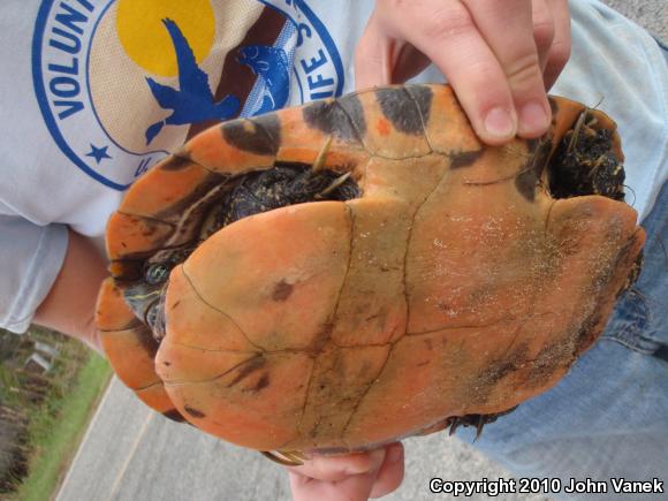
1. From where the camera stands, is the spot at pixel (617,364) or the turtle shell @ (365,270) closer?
The closer one is the turtle shell @ (365,270).
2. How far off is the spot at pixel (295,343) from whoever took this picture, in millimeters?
It's about 451 mm away.
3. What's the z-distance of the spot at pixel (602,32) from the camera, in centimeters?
Estimated at 59.6 cm.
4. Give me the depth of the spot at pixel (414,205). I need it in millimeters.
The camera is 448 mm from the spot at pixel (414,205).
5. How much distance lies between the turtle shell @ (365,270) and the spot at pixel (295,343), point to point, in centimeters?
approx 4.9 cm
